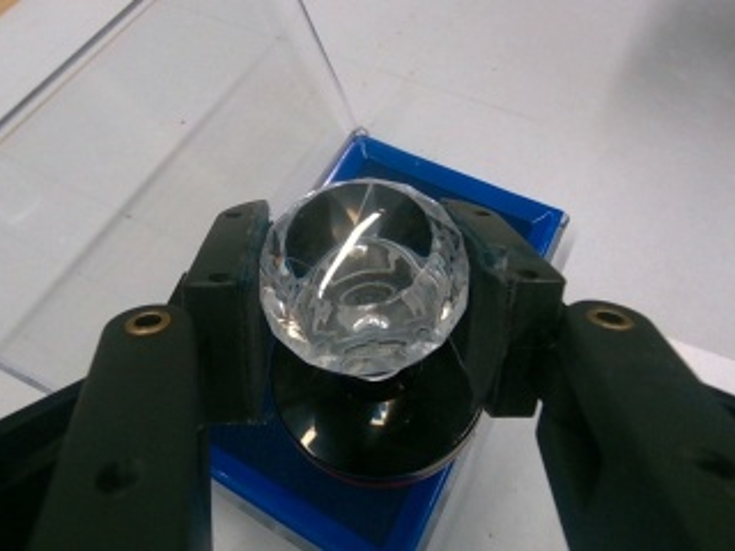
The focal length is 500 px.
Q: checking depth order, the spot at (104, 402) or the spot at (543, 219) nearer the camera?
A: The spot at (104, 402).
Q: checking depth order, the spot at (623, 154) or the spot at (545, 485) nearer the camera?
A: The spot at (545, 485).
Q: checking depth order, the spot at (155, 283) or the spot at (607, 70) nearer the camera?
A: The spot at (155, 283).
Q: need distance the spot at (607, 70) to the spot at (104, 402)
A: Around 25.1 centimetres.
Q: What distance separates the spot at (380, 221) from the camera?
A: Around 10.4 centimetres.
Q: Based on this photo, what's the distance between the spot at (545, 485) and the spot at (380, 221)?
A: Around 10.2 centimetres.
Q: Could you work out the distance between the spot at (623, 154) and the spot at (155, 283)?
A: Around 19.5 centimetres.
